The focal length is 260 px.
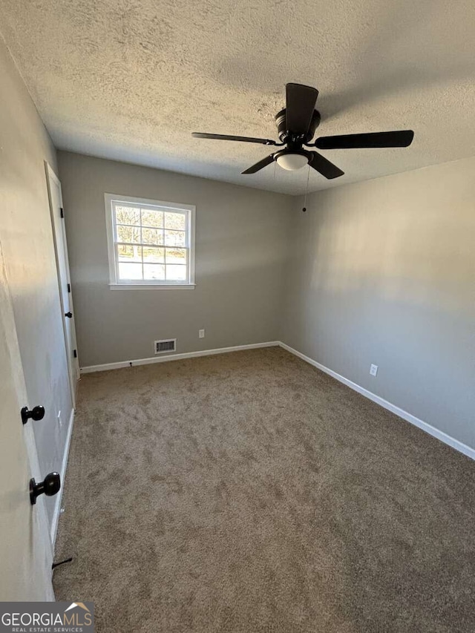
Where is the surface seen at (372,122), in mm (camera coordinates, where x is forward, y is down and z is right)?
(1685, -1263, 880)

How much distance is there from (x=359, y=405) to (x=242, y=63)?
9.86 feet

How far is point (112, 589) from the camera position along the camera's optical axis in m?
1.21

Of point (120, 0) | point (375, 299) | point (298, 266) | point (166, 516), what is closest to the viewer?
point (120, 0)

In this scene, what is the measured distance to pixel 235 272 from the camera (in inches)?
151

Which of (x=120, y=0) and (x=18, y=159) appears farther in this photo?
(x=18, y=159)

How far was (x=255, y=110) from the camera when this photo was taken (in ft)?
5.43

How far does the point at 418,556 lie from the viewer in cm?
143

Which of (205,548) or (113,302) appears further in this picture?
(113,302)

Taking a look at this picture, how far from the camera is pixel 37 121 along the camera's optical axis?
1.81 meters

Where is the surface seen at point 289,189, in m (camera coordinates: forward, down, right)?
(3.60, -1.76, 0.72)

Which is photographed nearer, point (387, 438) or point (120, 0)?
point (120, 0)

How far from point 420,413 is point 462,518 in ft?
3.28

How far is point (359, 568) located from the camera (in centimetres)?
136

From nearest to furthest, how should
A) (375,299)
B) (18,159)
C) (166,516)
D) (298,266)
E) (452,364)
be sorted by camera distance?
(18,159) < (166,516) < (452,364) < (375,299) < (298,266)

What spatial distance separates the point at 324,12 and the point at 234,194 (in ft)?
8.78

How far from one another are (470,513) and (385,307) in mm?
1783

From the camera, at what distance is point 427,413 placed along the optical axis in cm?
247

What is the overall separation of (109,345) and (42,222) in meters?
1.80

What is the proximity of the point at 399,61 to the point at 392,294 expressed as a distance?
2034 mm

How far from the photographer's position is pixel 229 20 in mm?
1024

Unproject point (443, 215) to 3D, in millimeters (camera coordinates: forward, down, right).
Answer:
(2287, -890, 1817)

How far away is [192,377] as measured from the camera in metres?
3.22
